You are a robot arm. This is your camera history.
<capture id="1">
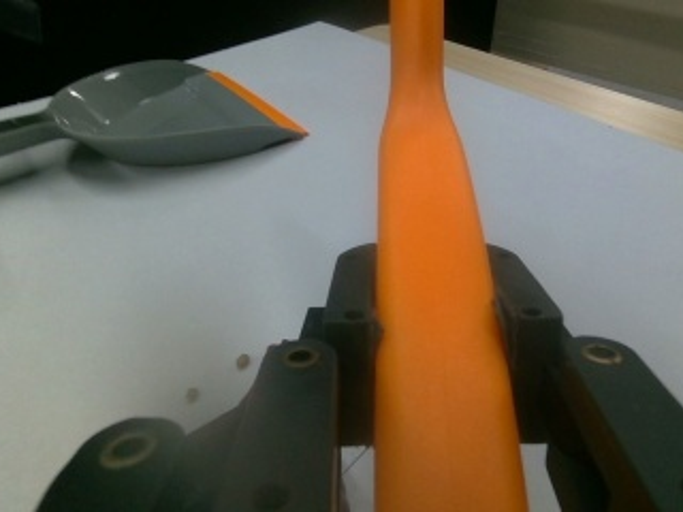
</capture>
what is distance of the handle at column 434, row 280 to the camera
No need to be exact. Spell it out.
Nine centimetres.

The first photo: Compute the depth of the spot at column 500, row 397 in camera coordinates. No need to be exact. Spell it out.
Seven centimetres.

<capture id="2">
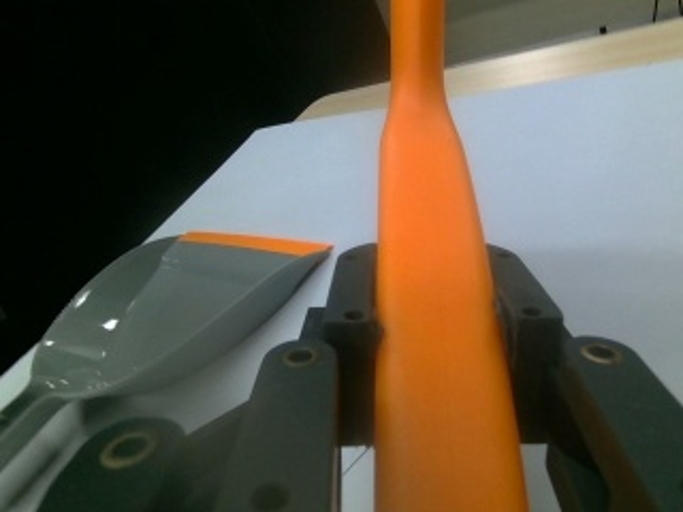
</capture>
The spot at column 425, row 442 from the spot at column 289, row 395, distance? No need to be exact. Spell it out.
Two centimetres.

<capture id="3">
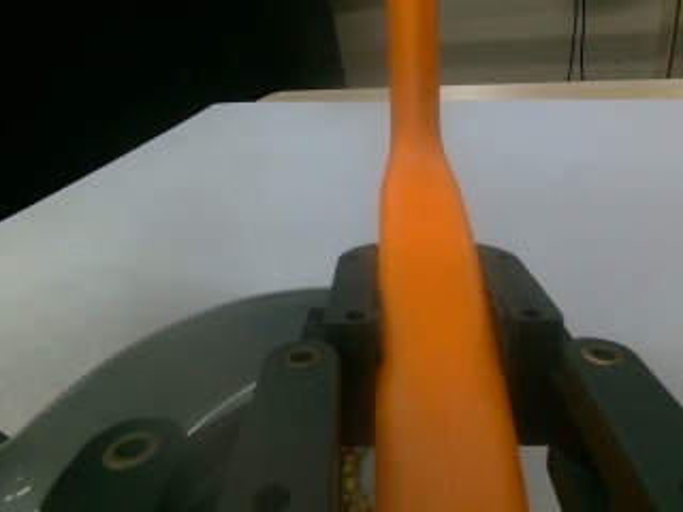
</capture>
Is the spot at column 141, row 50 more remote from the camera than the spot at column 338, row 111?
Yes.

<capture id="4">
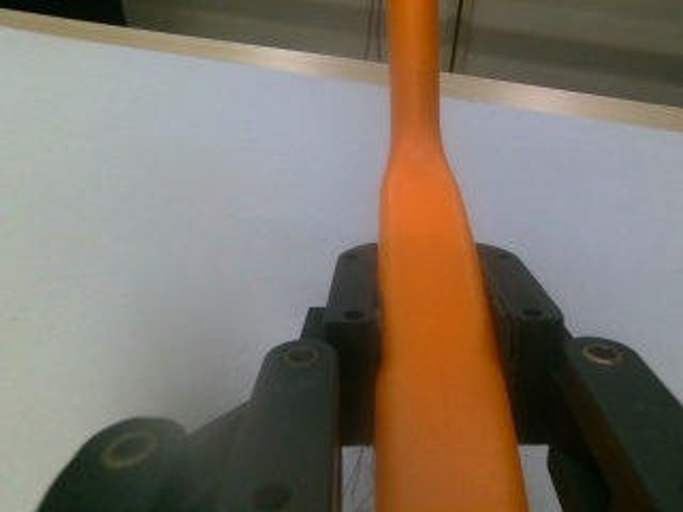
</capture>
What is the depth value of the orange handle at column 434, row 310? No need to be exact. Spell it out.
Nine centimetres.

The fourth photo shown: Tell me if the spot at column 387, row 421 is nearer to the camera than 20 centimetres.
Yes.

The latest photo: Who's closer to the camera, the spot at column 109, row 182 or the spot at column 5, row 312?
The spot at column 5, row 312.

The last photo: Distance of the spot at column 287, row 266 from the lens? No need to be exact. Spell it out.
Twenty centimetres.

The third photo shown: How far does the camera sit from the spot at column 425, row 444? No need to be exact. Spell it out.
Seven centimetres.

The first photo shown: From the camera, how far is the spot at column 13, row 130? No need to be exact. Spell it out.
Thirty-two centimetres.

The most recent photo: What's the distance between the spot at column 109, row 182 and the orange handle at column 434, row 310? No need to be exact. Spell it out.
Twenty-one centimetres.

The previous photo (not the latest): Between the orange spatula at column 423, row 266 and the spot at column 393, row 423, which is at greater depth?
The orange spatula at column 423, row 266.

